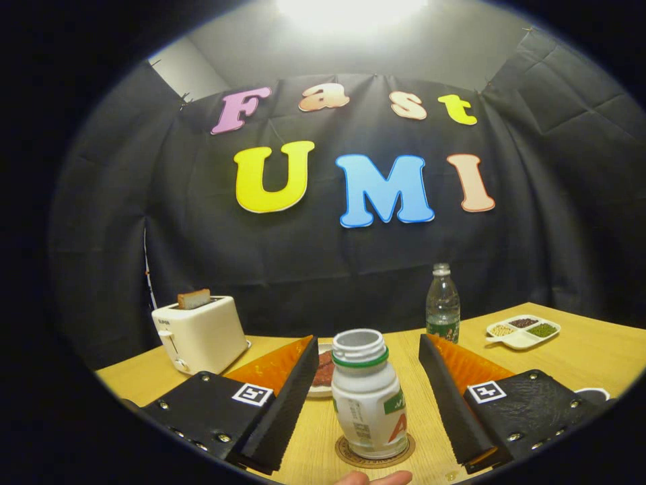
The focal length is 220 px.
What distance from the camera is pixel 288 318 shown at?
0.677 m

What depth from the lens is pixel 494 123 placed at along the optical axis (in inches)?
27.34

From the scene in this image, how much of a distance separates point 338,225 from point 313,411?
600mm

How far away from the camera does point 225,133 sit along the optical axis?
800 millimetres

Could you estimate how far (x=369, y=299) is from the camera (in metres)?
0.670

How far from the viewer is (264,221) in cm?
72.9

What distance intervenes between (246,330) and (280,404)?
2.347ft

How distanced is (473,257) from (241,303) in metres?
0.839

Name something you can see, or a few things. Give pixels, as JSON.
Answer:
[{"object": "coaster", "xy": [375, 463]}, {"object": "bottle", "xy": [369, 397]}]

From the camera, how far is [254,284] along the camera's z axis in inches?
27.49

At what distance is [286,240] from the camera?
0.715 meters

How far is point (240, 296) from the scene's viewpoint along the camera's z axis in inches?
27.32

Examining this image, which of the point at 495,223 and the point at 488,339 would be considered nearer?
the point at 488,339

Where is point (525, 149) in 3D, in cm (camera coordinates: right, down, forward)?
(87.7, -52.1, 59.7)

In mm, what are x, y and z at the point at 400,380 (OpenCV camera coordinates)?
(108, 251, 269)

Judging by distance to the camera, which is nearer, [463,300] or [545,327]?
[545,327]

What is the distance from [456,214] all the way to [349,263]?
0.441 metres

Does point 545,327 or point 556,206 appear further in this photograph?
point 556,206
